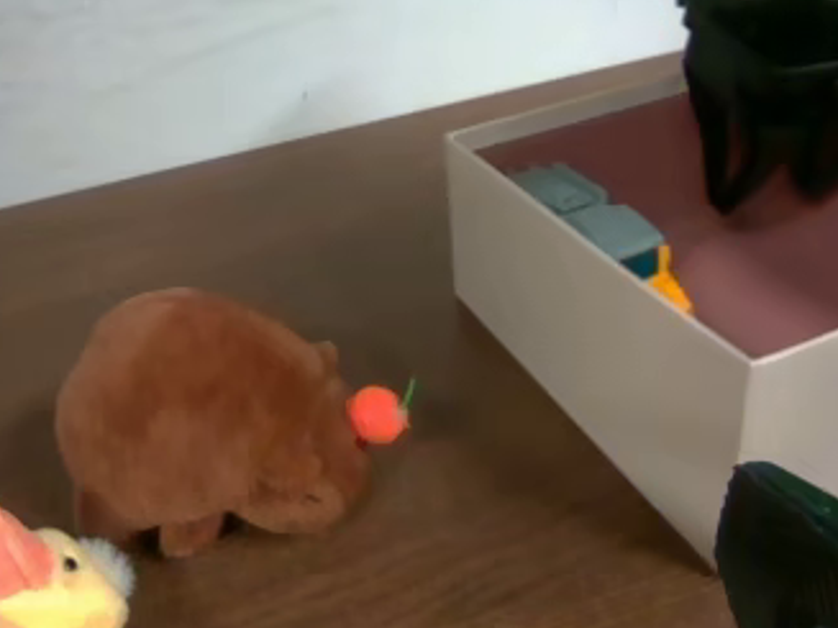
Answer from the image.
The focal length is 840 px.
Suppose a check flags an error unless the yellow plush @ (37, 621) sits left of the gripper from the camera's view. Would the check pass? Yes.
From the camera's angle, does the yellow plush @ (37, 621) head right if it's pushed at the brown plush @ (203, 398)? Yes.
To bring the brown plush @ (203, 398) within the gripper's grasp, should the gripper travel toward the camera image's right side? No.
